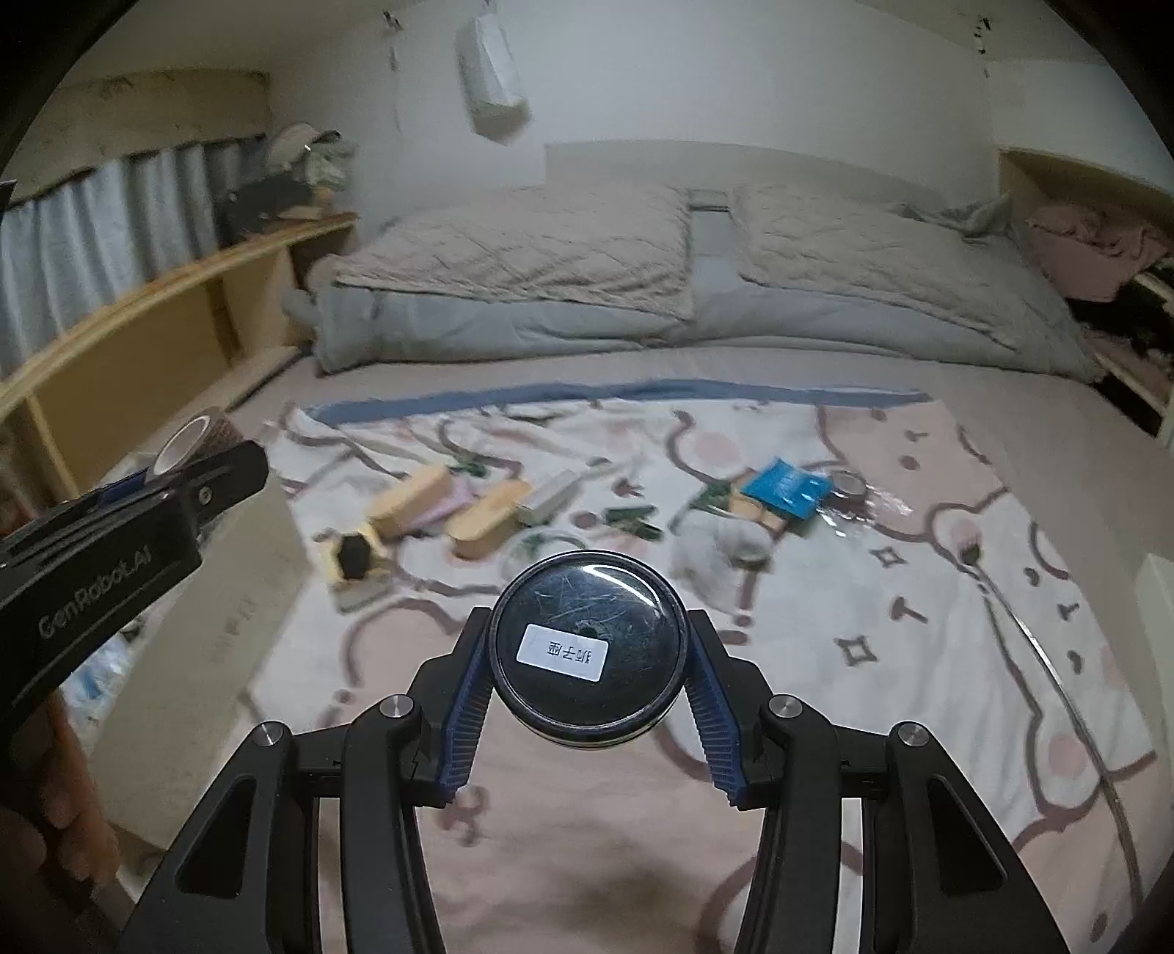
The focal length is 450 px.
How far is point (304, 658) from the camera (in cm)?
28.2
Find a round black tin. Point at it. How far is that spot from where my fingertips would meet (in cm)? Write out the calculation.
Where the fingertips would meet: pixel (594, 630), depth ~ 12.9 cm
Round black tin: pixel (589, 650), depth ~ 9.8 cm
Forward = object depth - fingertip depth = 9.8 - 12.9 = -3.1 cm
Right of the fingertips ~ -0.1 cm
Down from the fingertips ~ -0.4 cm
Straight-line distance = sqrt(forward**2 + right**2 + down**2) = sqrt((-3.1)**2 + (-0.1)**2 + (-0.4)**2) = 3.1 cm
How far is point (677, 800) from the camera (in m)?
0.198
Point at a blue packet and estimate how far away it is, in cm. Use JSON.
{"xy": [786, 489], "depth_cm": 36.0}
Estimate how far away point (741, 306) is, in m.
0.718
